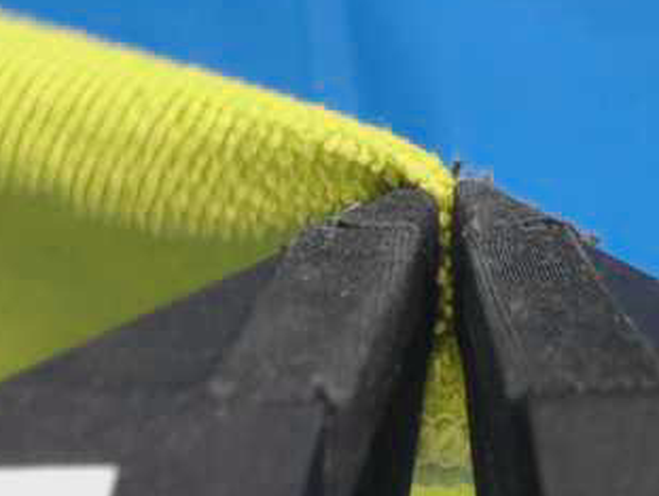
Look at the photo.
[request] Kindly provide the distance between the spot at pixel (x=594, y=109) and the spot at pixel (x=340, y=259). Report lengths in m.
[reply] 0.246 m
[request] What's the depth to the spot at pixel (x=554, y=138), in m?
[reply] 0.347 m
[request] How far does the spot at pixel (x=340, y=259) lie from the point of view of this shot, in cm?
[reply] 11.5 cm
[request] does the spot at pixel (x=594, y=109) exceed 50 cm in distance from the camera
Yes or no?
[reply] no
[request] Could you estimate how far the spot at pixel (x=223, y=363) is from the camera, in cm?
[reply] 8.9 cm
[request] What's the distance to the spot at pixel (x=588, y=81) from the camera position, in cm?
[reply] 35.2 cm
